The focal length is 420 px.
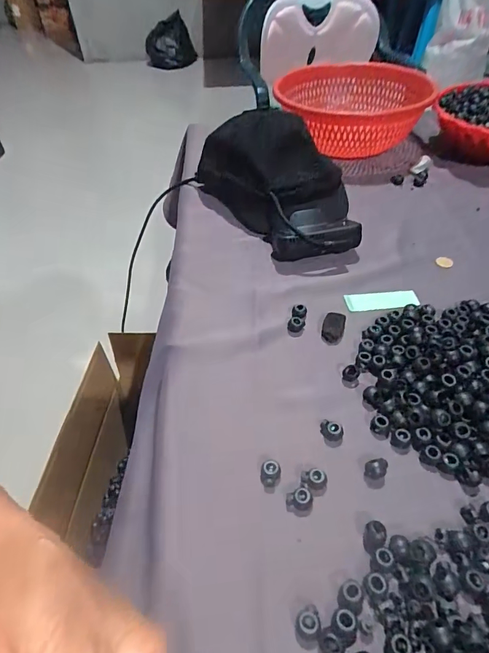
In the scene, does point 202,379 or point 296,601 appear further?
point 202,379

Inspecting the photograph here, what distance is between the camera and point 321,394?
37.8 cm

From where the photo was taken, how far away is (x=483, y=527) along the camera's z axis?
0.952 ft

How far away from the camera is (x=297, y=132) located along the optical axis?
0.508m

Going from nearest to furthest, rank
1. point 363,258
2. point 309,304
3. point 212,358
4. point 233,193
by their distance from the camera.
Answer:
point 212,358 → point 309,304 → point 363,258 → point 233,193

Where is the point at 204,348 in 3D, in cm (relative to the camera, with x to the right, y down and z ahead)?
(-4.0, 2.2, 42.0)

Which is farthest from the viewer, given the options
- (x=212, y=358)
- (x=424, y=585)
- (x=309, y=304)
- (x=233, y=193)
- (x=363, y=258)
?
(x=233, y=193)

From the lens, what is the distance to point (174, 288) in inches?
19.33

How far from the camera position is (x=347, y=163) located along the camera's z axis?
685 millimetres

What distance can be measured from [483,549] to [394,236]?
367 millimetres

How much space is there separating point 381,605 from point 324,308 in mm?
272

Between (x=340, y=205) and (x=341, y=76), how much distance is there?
1.258 ft

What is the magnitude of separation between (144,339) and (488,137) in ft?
2.058

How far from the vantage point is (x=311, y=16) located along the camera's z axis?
1.153 metres

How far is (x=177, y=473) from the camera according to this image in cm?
36.1

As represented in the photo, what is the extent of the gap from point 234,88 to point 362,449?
254.7cm

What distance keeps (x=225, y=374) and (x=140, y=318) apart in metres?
0.779

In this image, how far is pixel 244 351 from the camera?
0.414m

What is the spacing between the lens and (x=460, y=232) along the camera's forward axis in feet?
1.779

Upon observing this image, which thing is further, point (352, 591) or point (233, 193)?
point (233, 193)

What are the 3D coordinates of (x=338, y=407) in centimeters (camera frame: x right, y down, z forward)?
(8.3, 7.1, 37.0)

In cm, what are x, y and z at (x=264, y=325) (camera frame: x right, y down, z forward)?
(2.1, -0.1, 44.1)

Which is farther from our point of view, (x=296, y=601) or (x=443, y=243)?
(x=443, y=243)
